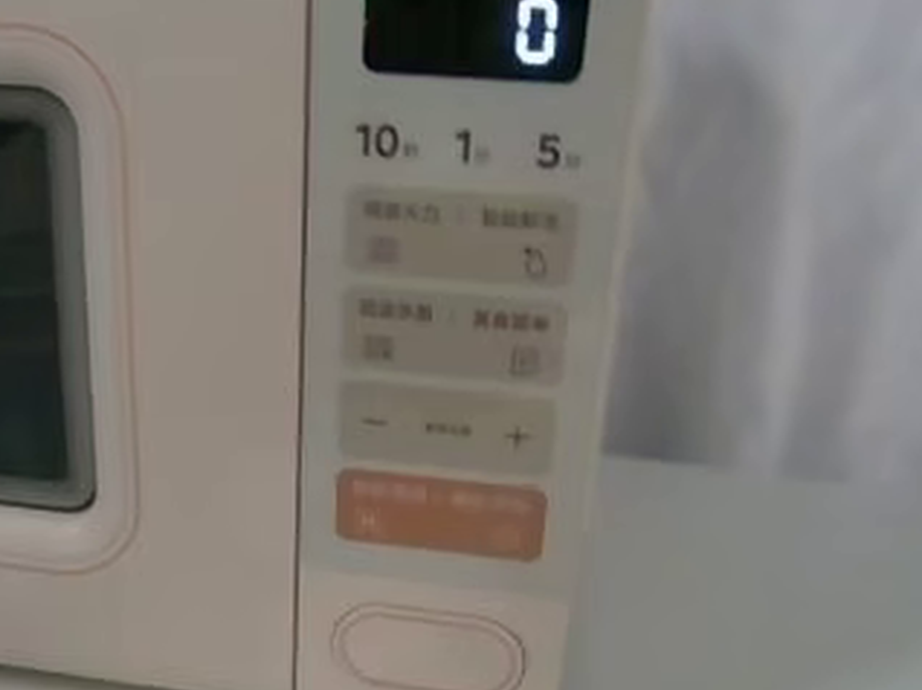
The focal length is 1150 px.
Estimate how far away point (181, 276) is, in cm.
31.1
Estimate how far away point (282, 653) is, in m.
0.354
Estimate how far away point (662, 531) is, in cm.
50.6
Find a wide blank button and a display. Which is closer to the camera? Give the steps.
Wide blank button: pixel (424, 650), depth ≈ 34.3 cm
Display: pixel (430, 21), depth ≈ 27.2 cm
Compare the depths: 27.2 < 34.3
Answer: display
